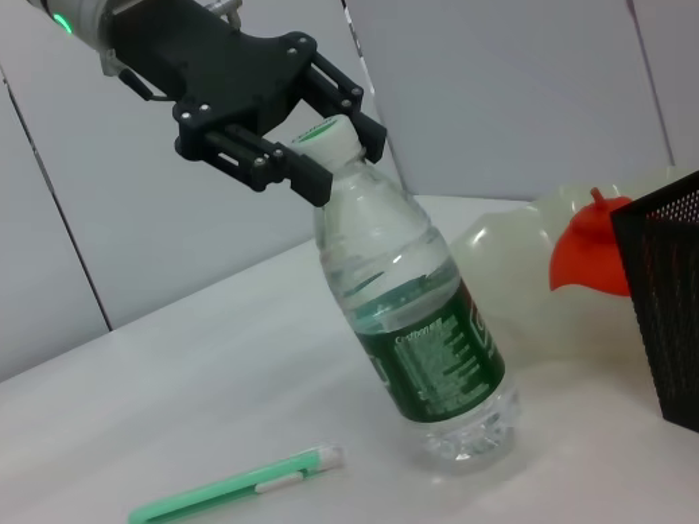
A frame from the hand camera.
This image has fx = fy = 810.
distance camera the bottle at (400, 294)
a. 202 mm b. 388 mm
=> b.
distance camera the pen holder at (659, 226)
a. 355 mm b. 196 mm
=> a.
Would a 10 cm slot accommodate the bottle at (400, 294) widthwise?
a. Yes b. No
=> a.
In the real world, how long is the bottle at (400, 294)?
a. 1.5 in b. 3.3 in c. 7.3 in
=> c.
